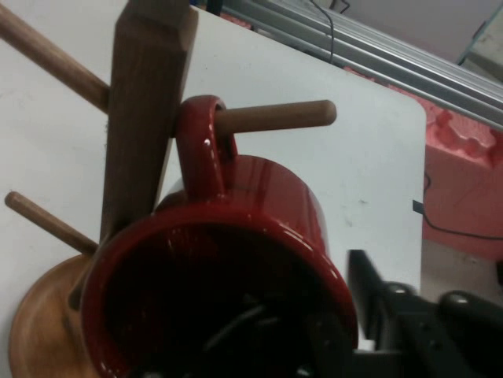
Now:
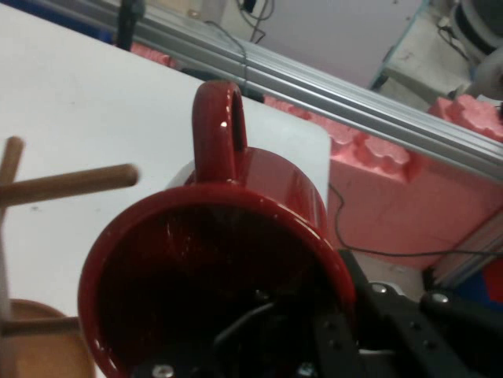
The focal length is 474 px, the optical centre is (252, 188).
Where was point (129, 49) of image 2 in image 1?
[219, 15]
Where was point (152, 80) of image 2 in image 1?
[246, 47]
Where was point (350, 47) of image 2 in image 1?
[440, 21]
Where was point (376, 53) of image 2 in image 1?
[467, 27]
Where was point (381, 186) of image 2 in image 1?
[463, 170]
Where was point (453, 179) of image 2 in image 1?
out of view
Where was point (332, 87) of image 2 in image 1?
[422, 61]
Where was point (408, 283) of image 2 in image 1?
[481, 274]
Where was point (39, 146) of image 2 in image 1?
hidden
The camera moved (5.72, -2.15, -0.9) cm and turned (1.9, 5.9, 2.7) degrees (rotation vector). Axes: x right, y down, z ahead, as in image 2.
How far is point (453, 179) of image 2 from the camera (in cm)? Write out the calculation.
Match in image 1: out of view, so can't triangulate
Estimated depth ≈ 118.2 cm
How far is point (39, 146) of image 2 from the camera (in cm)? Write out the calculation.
Match in image 1: hidden, so can't triangulate
Estimated depth ≈ 56.5 cm
